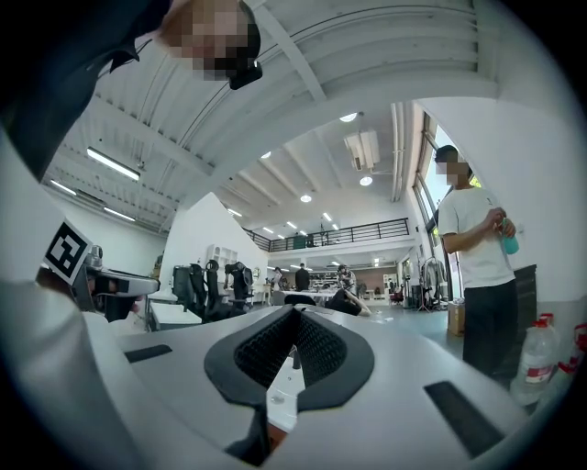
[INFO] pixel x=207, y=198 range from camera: 3.717 metres
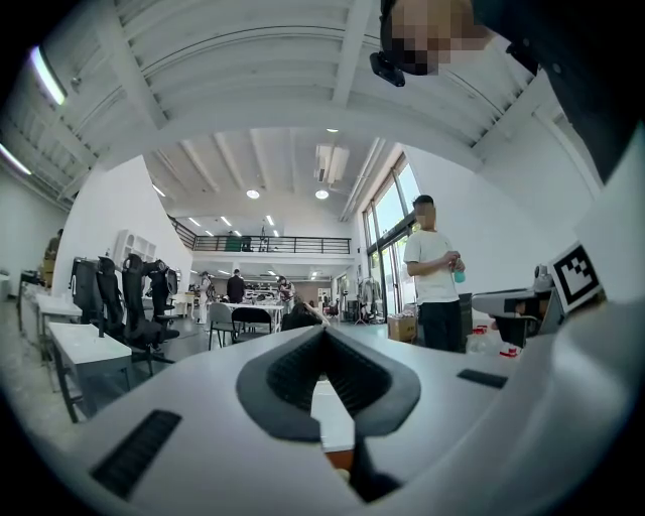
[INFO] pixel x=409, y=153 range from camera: 2.739 metres
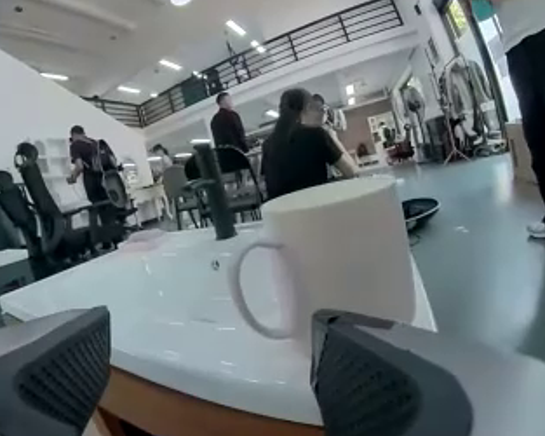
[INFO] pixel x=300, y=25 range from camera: 5.228 metres
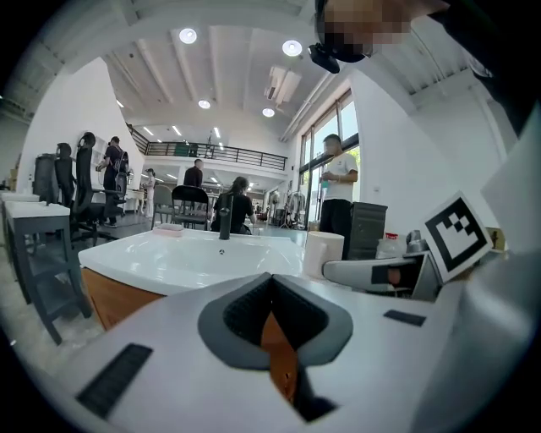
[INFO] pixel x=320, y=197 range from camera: 3.912 metres
